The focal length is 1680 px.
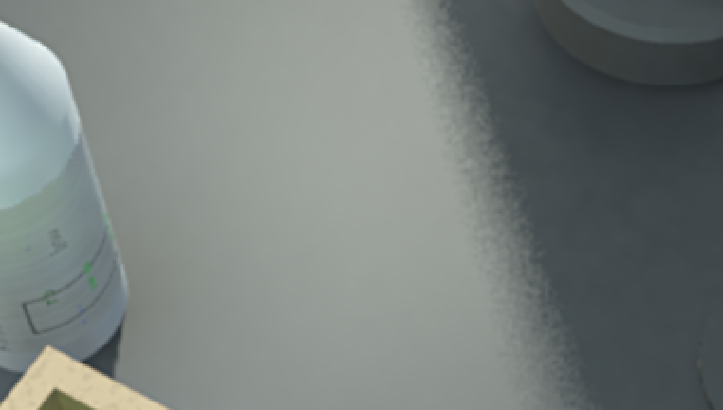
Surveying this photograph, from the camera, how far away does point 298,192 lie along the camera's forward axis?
26.56 inches

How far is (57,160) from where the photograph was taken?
1.808 feet

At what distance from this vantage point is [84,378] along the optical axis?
544 millimetres

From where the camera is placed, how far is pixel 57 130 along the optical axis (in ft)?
1.785

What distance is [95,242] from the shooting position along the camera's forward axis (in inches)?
23.58

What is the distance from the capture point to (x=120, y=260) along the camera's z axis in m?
0.639
